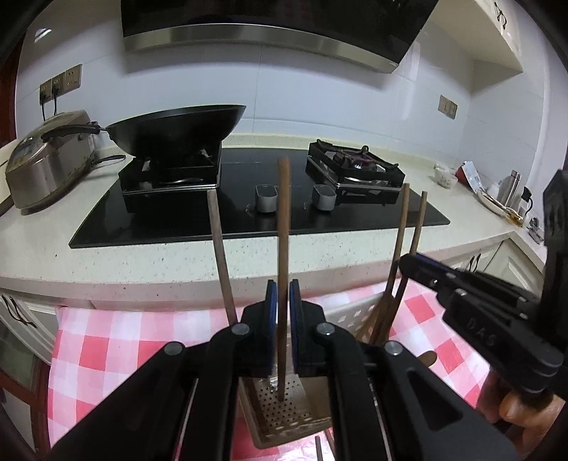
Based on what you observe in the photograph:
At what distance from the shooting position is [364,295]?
360mm

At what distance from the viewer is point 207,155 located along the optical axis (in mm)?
402

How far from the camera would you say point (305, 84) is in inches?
25.10

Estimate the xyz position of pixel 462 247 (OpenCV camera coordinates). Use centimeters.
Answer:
(41.2, 3.2, 37.9)

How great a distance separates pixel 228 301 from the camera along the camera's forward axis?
0.125m

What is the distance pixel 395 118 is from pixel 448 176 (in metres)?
0.343

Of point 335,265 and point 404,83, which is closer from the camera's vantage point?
point 335,265

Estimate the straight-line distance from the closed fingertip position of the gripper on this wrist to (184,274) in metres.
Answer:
0.160

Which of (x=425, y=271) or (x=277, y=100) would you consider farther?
(x=277, y=100)

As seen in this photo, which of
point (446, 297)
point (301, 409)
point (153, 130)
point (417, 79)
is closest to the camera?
point (446, 297)

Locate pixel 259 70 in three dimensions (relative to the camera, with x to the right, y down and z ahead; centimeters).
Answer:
(-7.7, -54.0, 57.4)

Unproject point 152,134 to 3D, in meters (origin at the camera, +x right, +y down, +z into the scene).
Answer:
(-0.215, -0.163, 0.289)

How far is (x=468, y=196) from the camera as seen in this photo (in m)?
0.700

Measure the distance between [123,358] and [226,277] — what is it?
26.1 cm

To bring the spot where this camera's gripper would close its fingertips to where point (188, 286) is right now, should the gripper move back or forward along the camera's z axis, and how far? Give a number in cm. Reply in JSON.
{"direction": "forward", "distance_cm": 10.6}

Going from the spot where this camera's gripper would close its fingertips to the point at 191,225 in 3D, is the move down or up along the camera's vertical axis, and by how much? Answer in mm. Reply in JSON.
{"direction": "up", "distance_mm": 48}

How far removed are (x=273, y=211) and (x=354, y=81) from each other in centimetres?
68.4

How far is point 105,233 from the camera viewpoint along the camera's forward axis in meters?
0.266

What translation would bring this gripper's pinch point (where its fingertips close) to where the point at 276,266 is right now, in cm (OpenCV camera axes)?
(-0.8, 0.5, 13.9)

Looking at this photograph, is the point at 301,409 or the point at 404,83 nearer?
the point at 301,409

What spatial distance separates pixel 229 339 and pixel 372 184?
1.699 ft

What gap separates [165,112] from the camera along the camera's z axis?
0.455m

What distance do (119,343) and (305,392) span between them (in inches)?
10.57

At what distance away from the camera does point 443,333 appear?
11.45 inches

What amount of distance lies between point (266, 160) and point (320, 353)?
0.561 meters

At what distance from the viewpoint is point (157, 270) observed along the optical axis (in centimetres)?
23.6

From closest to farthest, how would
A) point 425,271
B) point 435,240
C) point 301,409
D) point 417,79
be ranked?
point 425,271
point 301,409
point 435,240
point 417,79
